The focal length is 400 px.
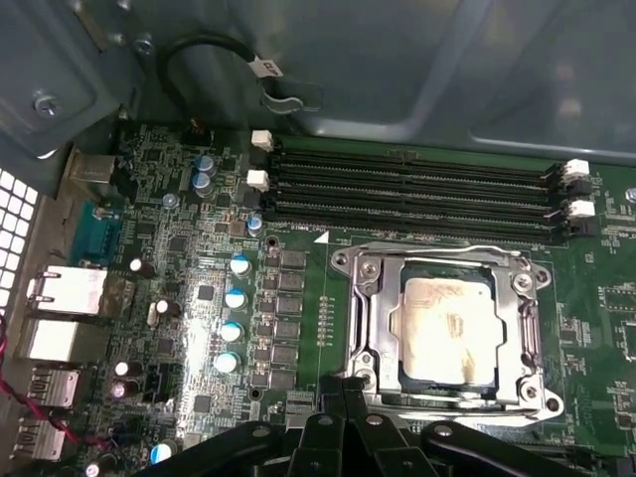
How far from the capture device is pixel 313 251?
18.2 cm

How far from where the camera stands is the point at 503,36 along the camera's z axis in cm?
13.3

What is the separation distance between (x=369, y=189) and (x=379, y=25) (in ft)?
0.24

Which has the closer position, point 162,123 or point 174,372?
point 174,372

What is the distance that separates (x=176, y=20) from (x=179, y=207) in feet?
0.26

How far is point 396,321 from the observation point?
0.17 metres

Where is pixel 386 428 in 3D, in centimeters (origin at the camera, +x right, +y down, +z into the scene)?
(1.9, 5.1, 10.8)

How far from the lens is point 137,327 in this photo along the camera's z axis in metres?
0.17

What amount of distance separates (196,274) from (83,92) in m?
0.08

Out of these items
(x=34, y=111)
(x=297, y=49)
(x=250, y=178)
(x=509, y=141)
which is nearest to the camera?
(x=34, y=111)

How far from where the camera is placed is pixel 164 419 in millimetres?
159

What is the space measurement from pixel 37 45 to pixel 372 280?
5.54 inches

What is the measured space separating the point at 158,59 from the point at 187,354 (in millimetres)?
118

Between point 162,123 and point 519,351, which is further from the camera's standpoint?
point 162,123

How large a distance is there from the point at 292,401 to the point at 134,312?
3.06 inches

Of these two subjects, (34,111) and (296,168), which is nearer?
(34,111)

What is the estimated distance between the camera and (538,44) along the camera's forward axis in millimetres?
135

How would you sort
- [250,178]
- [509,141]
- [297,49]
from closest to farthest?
[297,49] → [250,178] → [509,141]

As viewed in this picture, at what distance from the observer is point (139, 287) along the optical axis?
17.3cm

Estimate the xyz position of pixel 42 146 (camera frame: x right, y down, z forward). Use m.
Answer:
(-0.095, -0.034, 0.136)

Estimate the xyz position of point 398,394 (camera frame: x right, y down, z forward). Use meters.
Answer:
(0.034, 0.062, 0.163)

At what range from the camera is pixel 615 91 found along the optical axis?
15.4cm

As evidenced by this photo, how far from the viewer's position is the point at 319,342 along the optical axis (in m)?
0.17
